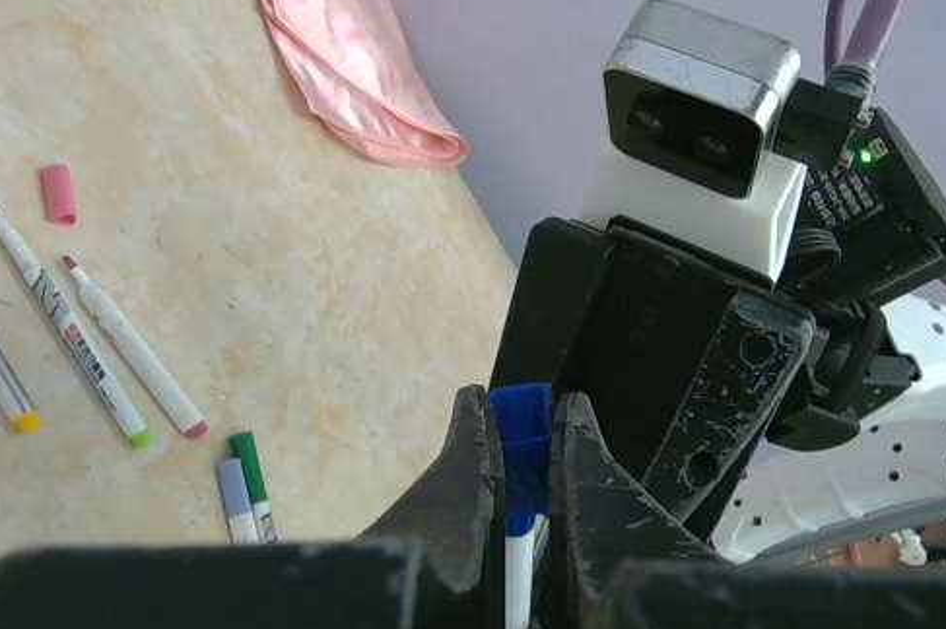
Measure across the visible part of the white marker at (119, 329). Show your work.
Real size ≈ 11.3 cm
Opposite edges: (63, 256), (200, 435)
Apparent size = √((200 − 63)² + (435 − 256)²) = 225 px
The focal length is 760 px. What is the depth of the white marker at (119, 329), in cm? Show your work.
Distance = focal length × real size ÷ apparent size = 760 × 11.3 ÷ 225 = 38.2 cm
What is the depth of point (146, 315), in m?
0.411
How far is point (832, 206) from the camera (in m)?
0.254
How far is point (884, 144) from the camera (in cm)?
24.5
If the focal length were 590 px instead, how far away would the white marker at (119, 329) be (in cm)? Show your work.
Distance = focal length × real size ÷ apparent size = 590 × 11.3 ÷ 225 = 29.6 cm
